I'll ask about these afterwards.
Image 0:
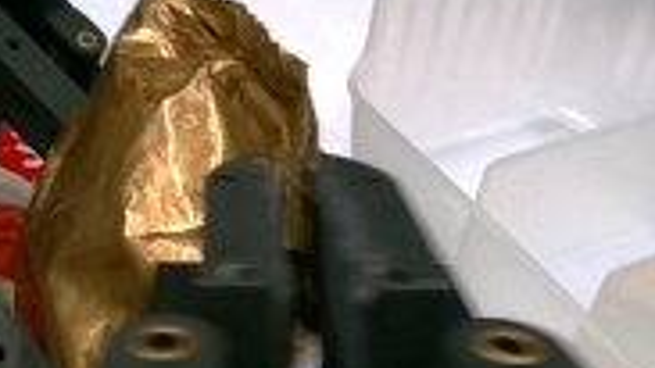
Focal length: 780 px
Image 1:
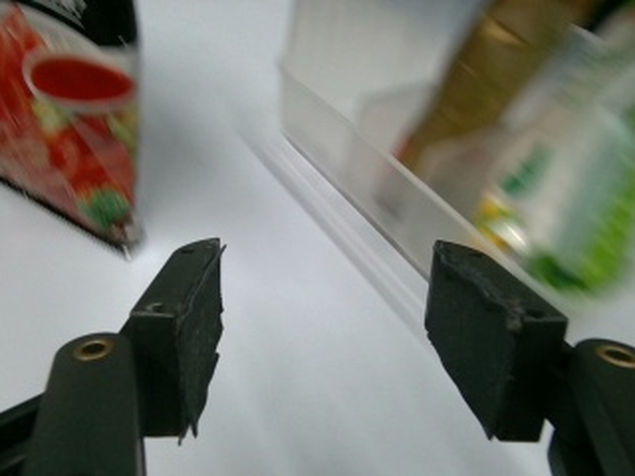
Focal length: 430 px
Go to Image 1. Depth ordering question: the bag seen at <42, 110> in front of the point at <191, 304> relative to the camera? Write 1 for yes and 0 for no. 0
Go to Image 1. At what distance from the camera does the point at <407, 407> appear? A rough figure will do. About 0.18 m.
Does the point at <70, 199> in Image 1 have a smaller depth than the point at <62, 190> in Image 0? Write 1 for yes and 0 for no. 0
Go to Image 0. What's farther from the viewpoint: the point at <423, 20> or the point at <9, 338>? The point at <423, 20>.
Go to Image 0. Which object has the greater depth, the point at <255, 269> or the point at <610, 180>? The point at <610, 180>.
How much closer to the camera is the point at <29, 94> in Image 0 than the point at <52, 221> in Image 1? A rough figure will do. 0.05 m.
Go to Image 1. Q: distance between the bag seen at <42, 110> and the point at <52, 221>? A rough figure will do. About 0.07 m.
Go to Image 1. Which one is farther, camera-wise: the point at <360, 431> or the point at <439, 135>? The point at <439, 135>.
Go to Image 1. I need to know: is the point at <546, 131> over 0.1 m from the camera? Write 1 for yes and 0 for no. 1
